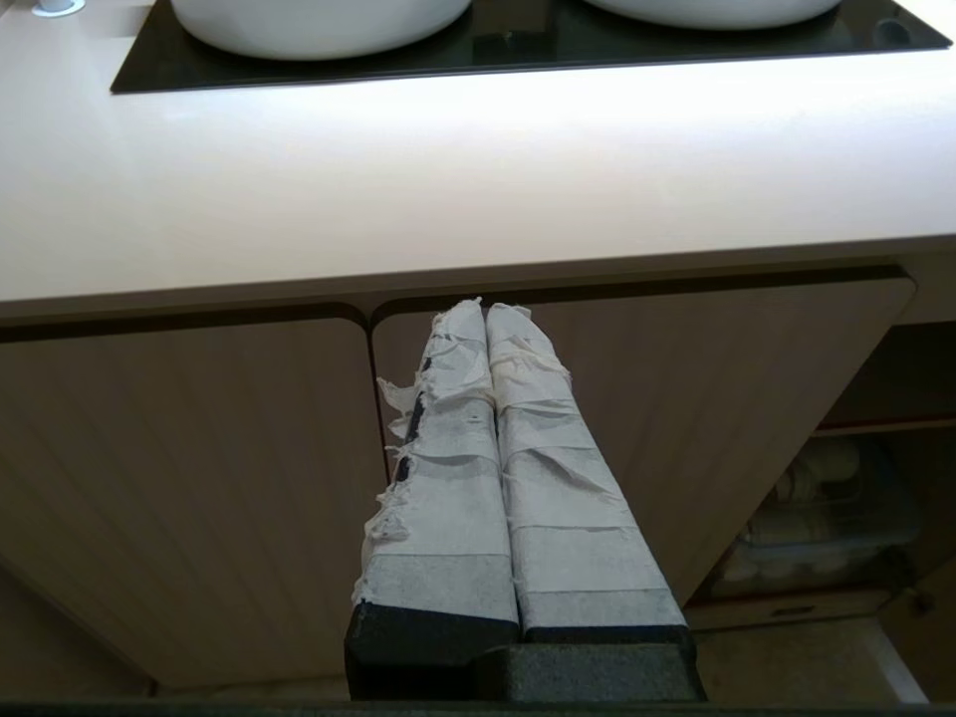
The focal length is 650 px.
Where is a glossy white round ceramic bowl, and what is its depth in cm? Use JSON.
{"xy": [258, 28], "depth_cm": 61.6}
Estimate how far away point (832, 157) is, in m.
0.521
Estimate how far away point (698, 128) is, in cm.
55.4
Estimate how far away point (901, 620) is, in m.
1.132
